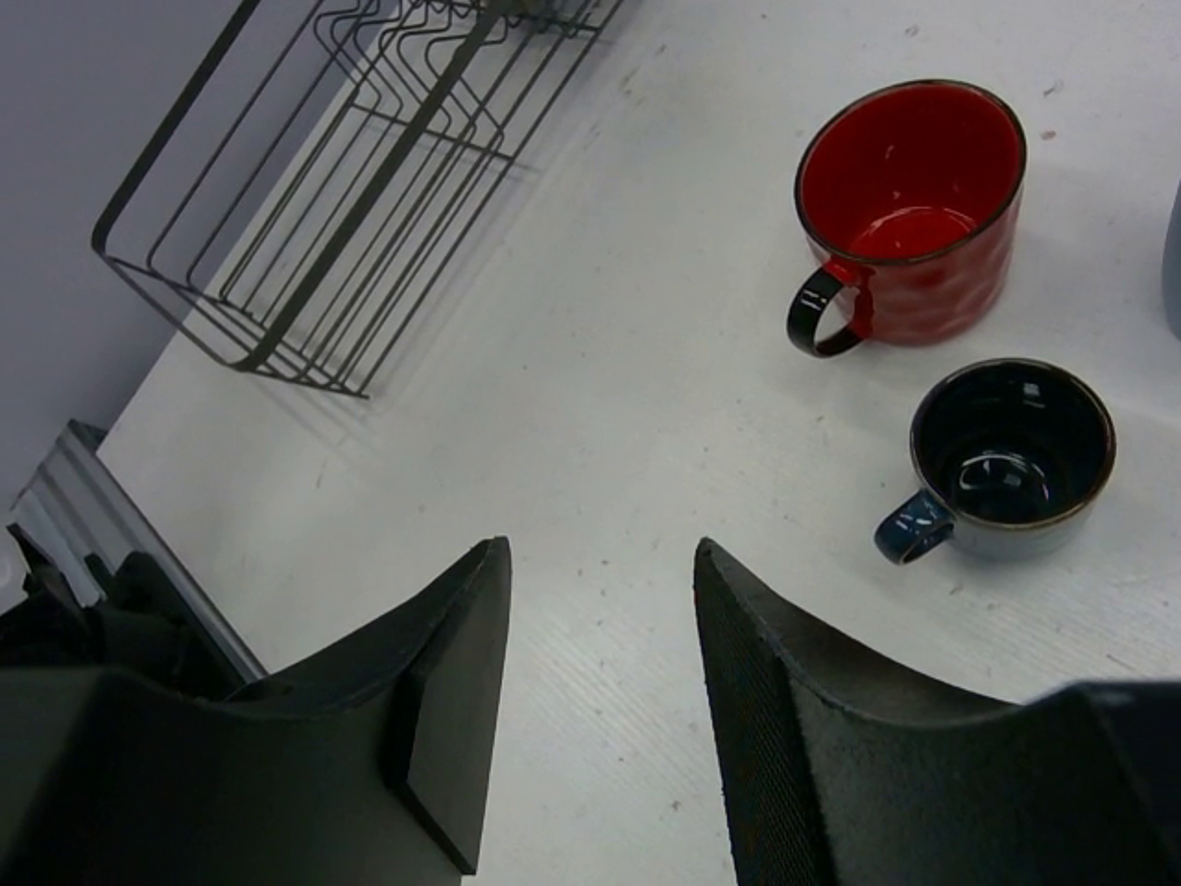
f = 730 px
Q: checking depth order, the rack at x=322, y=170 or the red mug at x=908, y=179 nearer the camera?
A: red mug
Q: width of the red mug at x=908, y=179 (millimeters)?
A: 83
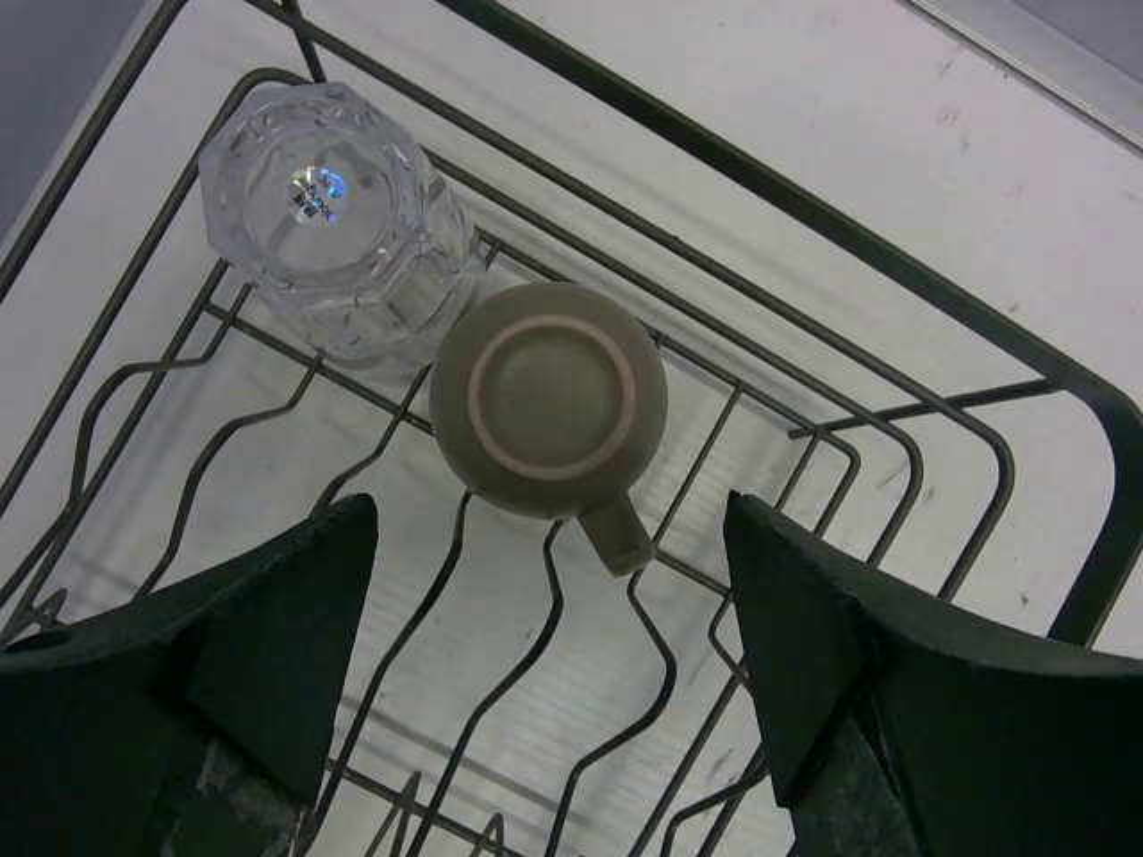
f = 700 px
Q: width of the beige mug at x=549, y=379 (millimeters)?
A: 57
